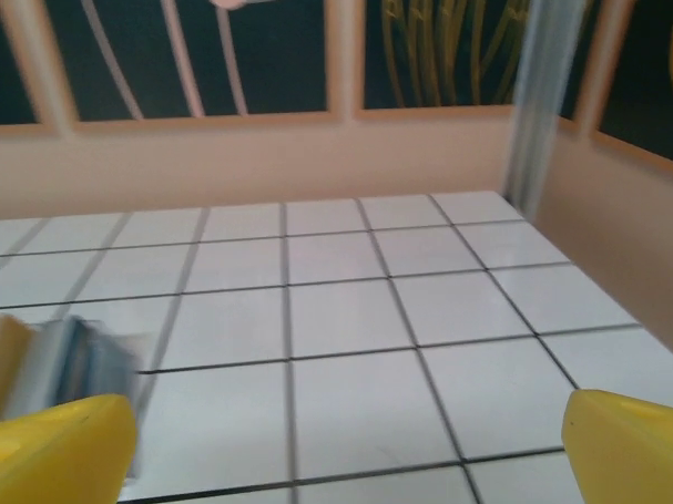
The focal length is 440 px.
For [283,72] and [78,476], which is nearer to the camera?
[78,476]

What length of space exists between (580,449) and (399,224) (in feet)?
1.468

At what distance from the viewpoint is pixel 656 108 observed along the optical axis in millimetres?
411

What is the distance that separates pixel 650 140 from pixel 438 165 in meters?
0.252

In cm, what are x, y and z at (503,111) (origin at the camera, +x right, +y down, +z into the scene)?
(22.6, -19.0, 58.9)

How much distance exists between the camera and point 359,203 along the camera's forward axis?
58.4 cm

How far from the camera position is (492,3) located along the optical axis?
524 millimetres

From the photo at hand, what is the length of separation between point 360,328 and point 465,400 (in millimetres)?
102

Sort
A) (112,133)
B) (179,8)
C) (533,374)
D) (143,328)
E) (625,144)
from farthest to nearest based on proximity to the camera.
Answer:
(112,133)
(179,8)
(625,144)
(143,328)
(533,374)

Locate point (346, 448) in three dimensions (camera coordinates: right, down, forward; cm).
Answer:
(0.6, 12.0, 26.7)

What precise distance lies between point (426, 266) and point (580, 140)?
25.8 centimetres

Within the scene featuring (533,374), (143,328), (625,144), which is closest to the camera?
(533,374)

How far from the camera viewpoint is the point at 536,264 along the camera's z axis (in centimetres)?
44.6

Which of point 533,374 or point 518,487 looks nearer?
point 518,487

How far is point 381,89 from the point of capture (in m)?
0.557

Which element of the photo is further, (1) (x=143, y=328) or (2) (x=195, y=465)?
(1) (x=143, y=328)

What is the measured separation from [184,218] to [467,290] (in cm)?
35.1

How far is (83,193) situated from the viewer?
1.881 feet

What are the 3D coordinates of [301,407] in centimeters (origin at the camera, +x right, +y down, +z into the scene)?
(-2.4, 10.5, 29.4)

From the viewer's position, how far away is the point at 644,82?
1.395 ft

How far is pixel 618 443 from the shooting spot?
0.248 ft

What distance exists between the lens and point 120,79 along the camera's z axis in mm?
516

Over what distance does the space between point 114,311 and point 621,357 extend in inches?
16.53
